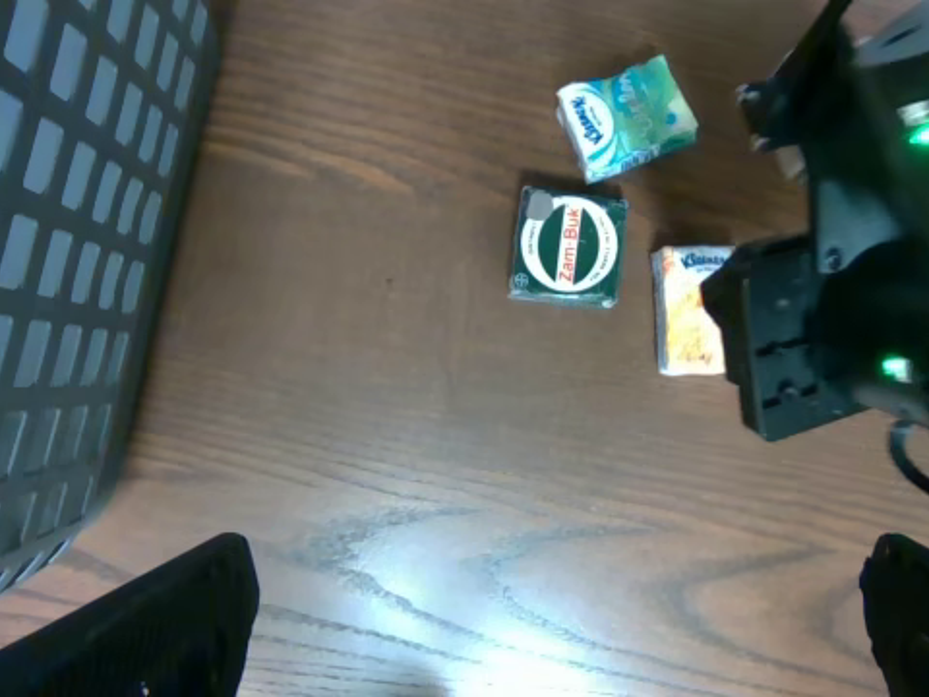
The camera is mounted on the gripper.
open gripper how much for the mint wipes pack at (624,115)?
7.0 centimetres
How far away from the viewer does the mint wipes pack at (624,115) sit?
35.8 centimetres
